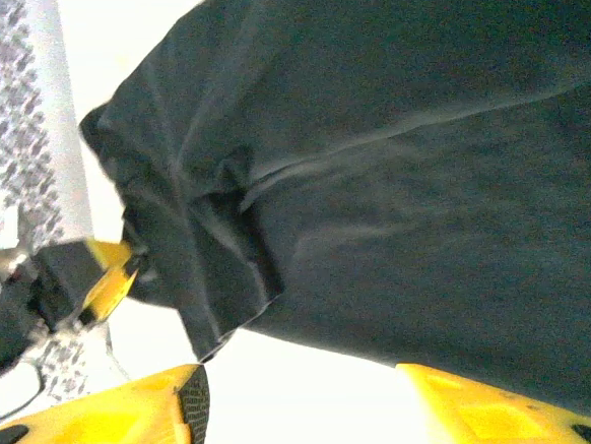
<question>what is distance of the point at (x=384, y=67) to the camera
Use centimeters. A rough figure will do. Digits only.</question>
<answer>17</answer>
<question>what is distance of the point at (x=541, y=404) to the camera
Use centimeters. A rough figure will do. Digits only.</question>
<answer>7</answer>
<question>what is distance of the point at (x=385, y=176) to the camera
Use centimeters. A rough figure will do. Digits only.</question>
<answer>19</answer>
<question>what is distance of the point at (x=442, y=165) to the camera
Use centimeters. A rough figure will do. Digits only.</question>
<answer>16</answer>
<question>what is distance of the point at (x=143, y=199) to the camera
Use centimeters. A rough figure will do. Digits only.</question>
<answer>39</answer>
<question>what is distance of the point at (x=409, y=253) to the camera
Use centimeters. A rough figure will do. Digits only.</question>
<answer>18</answer>
